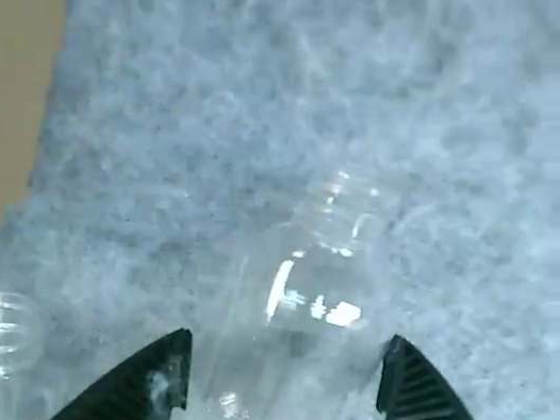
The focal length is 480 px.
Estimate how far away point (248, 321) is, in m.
0.139
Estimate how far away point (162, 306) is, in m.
0.138
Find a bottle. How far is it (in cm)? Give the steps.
Location: (302, 334)
Edge pixels: (221, 323), (357, 393)
Size in the image = √((357 − 221)² + (393 − 323)²) = 153 px
True size ≈ 4.9 cm
Depth = focal length × true size / size in the image = 480 × 4.9 / 153 = 15.4 cm
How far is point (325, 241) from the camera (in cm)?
12.6
